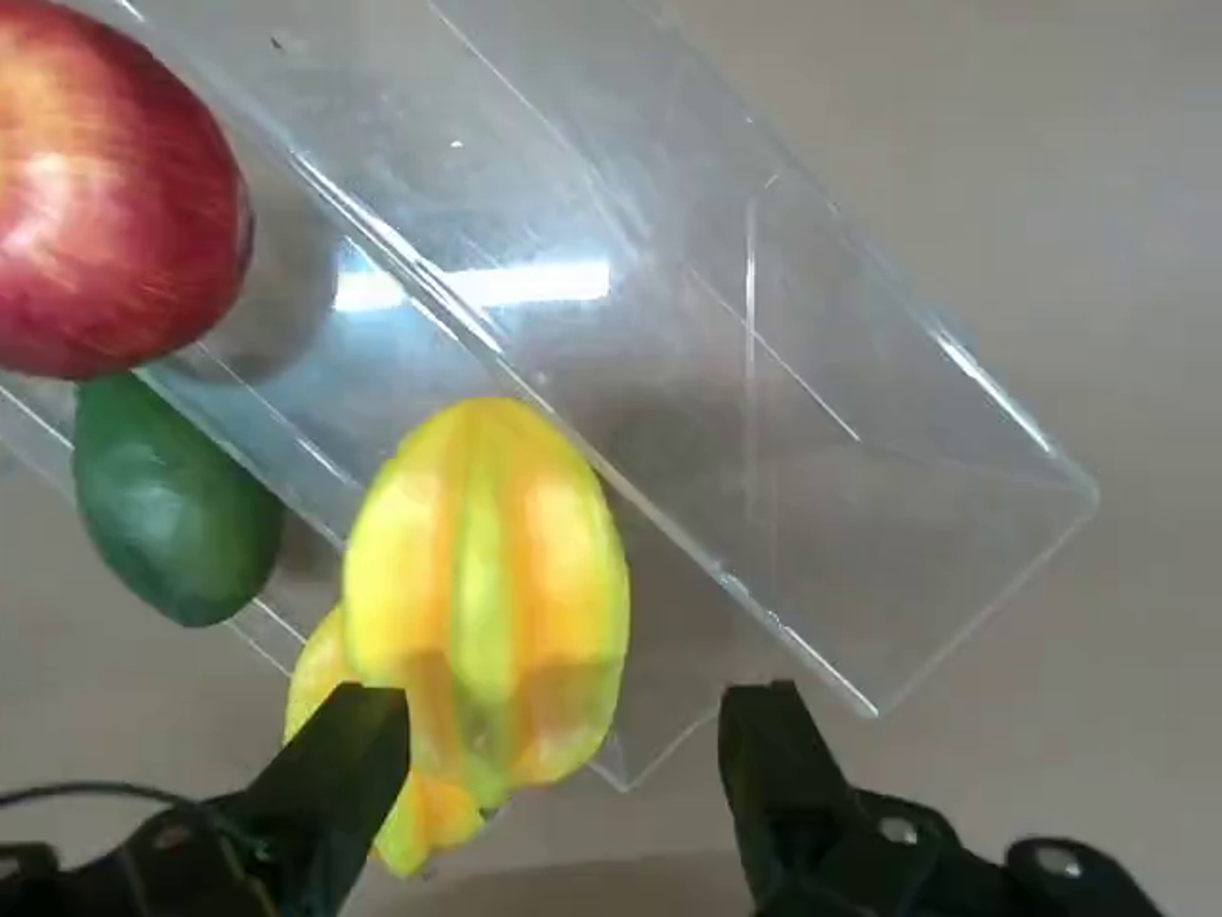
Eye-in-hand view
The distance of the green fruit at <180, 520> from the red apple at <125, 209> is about 4.4 inches.
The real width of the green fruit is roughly 2.0 inches.
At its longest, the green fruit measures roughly 2.9 inches.
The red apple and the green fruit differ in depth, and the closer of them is the red apple.
